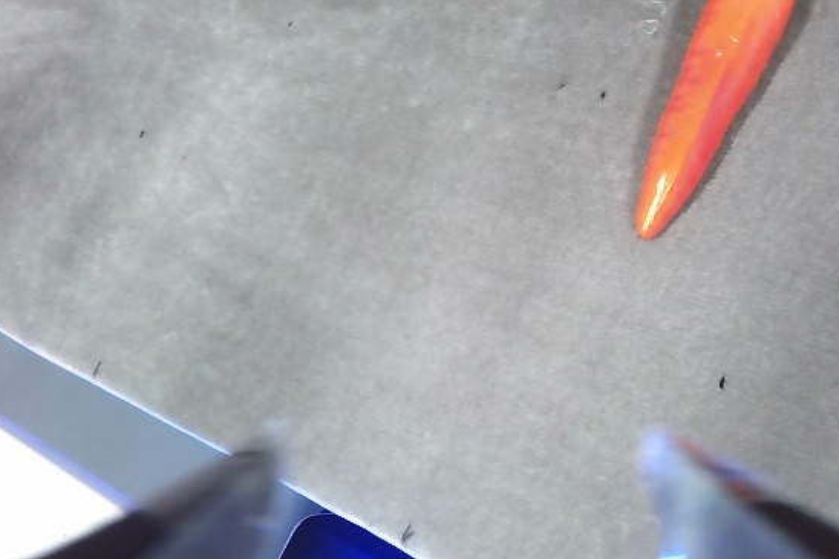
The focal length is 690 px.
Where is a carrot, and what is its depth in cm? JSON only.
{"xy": [744, 16], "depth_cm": 32.3}
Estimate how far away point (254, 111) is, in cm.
43.1
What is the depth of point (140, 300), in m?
0.413
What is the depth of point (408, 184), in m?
0.387
